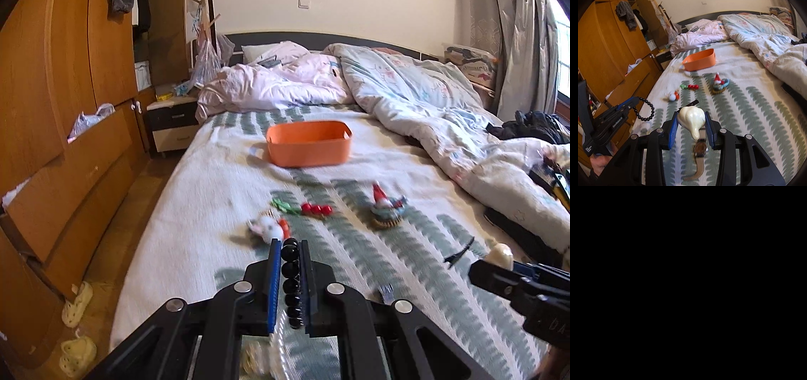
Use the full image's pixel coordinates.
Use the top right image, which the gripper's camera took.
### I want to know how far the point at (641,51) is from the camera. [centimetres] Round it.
123 cm.

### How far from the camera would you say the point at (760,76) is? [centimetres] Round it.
29 cm.

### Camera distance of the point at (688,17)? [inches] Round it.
48 in.

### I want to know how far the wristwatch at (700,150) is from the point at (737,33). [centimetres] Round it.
91 cm.

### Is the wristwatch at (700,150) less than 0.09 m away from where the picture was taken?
No.

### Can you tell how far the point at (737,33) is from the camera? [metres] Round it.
0.62 m.

